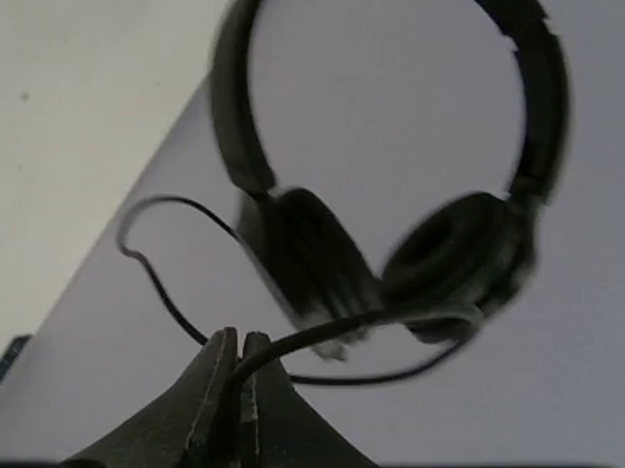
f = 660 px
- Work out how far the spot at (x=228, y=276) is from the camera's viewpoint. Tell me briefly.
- 0.708 meters or so.
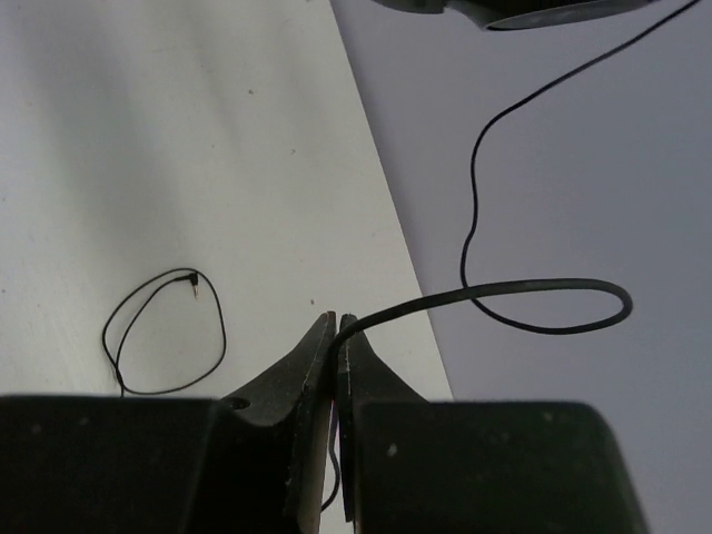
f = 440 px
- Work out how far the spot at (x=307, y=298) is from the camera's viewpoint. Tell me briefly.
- 0.571 meters or so.
